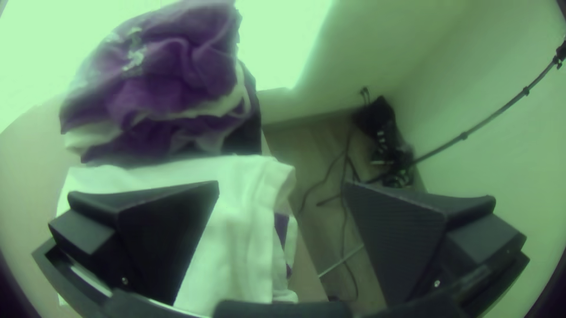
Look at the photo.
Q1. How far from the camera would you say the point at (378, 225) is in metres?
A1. 0.072 metres.

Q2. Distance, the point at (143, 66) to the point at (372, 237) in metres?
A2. 0.232 metres.

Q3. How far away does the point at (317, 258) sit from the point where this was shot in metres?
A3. 1.114 metres.

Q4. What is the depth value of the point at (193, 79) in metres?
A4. 0.194 metres.

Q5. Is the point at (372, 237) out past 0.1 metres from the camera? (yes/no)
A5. No.

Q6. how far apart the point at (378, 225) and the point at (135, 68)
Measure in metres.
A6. 0.235 metres.

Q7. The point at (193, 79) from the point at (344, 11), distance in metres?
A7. 0.700 metres.

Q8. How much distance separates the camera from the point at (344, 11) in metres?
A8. 0.650 metres.

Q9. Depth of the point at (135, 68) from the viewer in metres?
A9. 0.158 metres.

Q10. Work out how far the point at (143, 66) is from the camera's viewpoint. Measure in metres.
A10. 0.161 metres.

